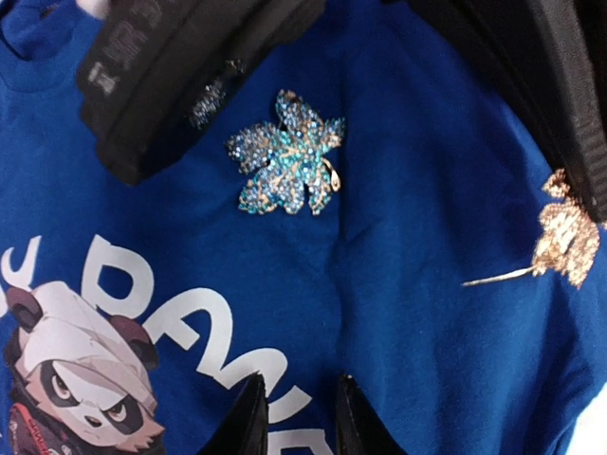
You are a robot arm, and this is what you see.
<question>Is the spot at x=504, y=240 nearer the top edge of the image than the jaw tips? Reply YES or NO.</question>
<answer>YES.</answer>
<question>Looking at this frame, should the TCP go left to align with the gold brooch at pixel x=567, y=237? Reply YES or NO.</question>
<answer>NO</answer>
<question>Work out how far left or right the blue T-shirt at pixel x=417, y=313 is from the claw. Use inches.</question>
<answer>Best guess: 1.4 in right.</answer>
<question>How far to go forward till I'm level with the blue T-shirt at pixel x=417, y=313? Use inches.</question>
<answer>0.4 in more.</answer>
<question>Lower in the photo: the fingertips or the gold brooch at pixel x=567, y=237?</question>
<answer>In the photo, the fingertips appear lower than the gold brooch at pixel x=567, y=237.</answer>
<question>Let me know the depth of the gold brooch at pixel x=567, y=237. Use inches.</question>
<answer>It's about 2.5 in away.</answer>
